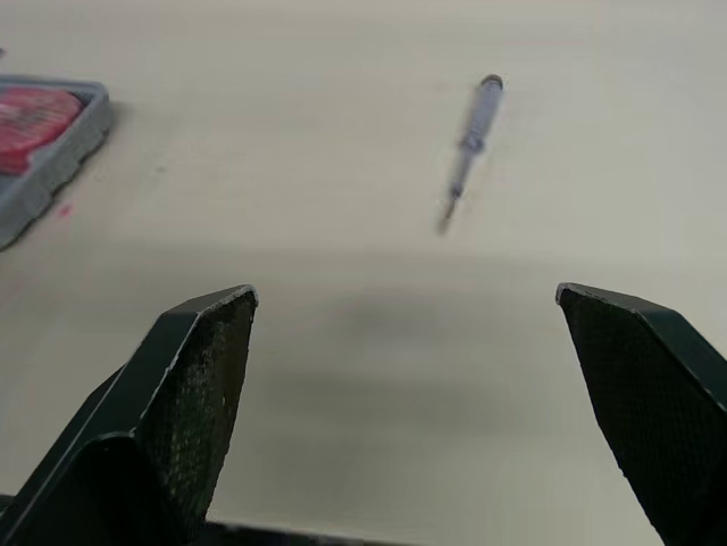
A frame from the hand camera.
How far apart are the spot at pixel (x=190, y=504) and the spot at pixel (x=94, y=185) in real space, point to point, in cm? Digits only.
20.5

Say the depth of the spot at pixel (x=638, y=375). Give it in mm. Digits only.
73

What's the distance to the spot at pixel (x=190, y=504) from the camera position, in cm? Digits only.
6.6

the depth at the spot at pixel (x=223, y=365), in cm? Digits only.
8.0

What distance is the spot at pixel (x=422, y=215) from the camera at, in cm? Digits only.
20.3

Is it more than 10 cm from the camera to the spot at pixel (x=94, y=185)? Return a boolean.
True

